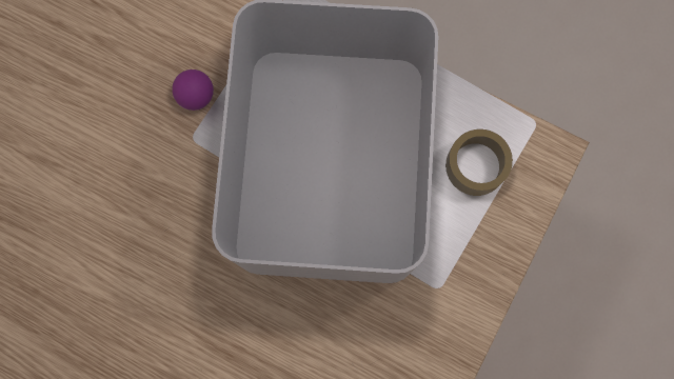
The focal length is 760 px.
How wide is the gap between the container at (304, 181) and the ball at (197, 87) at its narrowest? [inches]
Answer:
2 inches
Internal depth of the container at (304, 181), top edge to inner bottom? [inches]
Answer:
8 inches
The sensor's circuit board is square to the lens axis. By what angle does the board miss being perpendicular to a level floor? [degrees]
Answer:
79 deg
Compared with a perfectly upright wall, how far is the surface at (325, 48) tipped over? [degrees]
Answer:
0 deg
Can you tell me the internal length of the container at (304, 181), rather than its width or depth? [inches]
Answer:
15 inches
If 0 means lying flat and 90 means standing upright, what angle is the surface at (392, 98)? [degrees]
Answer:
0 deg
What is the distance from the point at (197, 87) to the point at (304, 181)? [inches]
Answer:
9 inches
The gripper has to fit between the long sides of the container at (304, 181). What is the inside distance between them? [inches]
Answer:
11 inches
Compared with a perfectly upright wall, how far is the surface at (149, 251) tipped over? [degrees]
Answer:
90 deg
